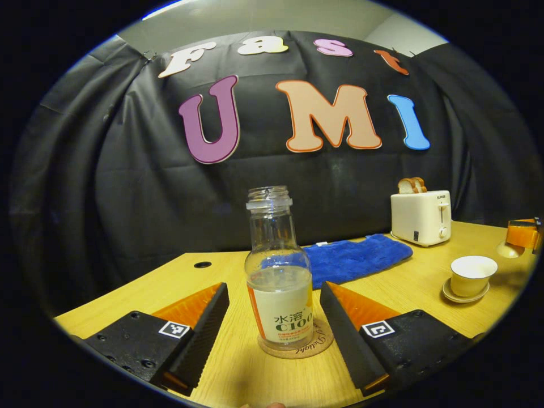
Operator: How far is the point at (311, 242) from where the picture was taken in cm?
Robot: roughly 54.9 cm
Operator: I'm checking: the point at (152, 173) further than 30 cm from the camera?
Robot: yes
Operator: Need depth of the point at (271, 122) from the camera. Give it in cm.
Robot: roughly 51.6 cm
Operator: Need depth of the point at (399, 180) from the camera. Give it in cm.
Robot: roughly 52.8 cm
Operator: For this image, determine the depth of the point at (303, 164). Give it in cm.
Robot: roughly 52.7 cm
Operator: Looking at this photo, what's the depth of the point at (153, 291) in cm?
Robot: roughly 28.4 cm
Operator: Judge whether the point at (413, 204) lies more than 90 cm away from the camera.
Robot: no
